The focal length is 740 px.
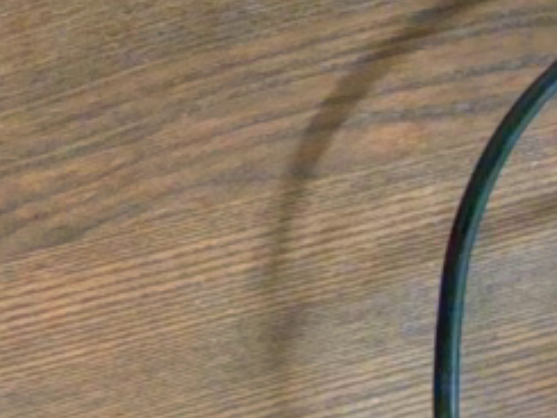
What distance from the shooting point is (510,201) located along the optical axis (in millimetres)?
227

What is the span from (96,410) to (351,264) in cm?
8.1

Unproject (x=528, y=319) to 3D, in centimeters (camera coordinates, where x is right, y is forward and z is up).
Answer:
(7.0, 22.7, -3.2)

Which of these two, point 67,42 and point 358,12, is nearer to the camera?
point 67,42

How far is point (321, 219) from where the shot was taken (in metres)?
0.211

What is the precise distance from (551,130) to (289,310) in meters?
0.093

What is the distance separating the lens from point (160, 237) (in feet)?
0.652

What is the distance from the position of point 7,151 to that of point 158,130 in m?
0.041

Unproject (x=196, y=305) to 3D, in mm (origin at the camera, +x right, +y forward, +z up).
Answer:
(-23, 201, -26)

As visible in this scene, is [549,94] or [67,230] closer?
[67,230]

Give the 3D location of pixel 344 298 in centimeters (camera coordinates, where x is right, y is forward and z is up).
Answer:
(1.7, 21.2, -2.5)

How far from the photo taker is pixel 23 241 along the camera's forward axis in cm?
18.9

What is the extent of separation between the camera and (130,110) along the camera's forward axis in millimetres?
198

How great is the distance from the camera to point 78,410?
19.1 cm

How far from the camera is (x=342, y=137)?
0.214m

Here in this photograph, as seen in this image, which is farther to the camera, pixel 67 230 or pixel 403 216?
pixel 403 216

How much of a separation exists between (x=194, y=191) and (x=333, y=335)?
5.5 cm

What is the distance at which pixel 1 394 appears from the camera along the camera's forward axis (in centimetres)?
18.5

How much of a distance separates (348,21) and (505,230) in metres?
0.075

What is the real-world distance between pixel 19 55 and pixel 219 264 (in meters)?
0.078

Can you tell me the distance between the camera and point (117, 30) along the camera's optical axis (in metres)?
0.198
